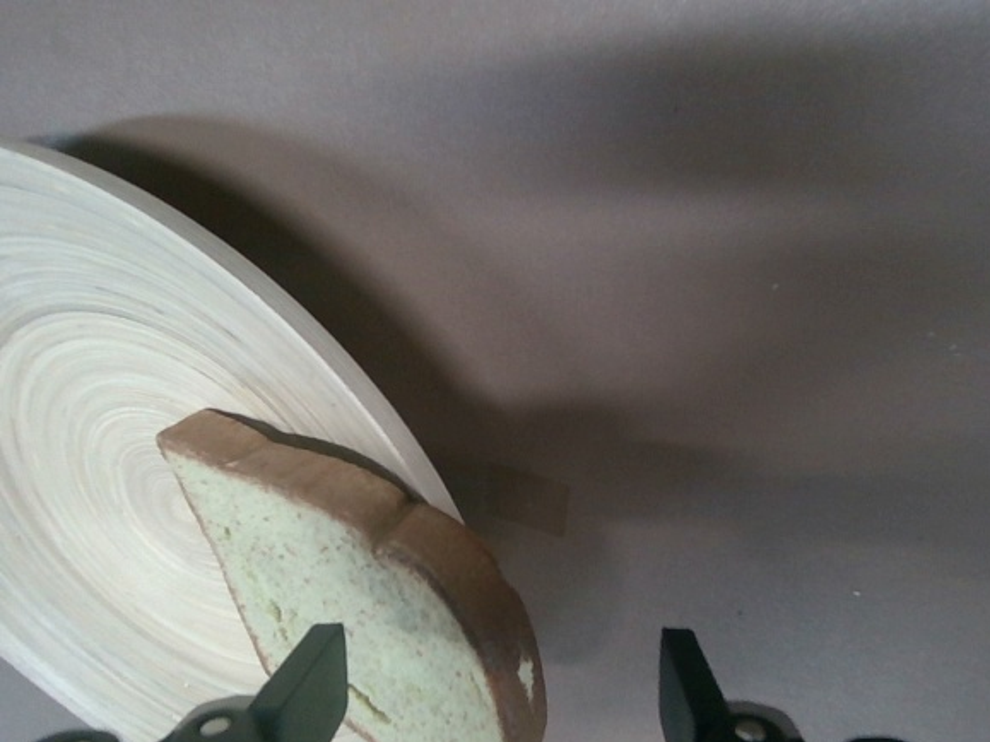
Which side of centre, left or right, is the only one the part of the plate at (139, 323) is absent from?
Answer: Right
If this photo were flipped top-to-bottom, on which side would the plate at (139, 323) appear, right or left?
Answer: Left
